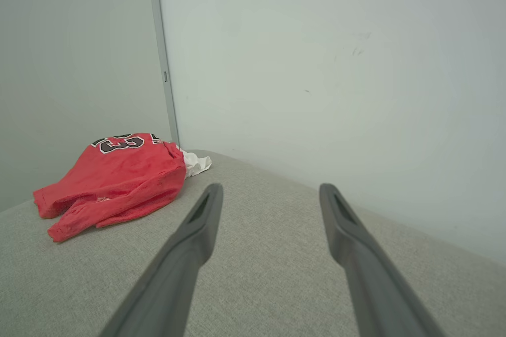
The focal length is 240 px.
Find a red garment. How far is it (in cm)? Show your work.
Pixel: (122, 182)
Endpoints: (36, 204), (182, 158)
Size in pixels = sqrt((182 - 36)**2 + (204 - 158)**2) = 153 px
Real size ~ 24.3 cm
Depth = focal length * real size / size in pixels = 240 * 24.3 / 153 = 38.1 cm
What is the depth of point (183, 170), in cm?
42.8
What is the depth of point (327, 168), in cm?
62.0
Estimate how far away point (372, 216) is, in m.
0.413
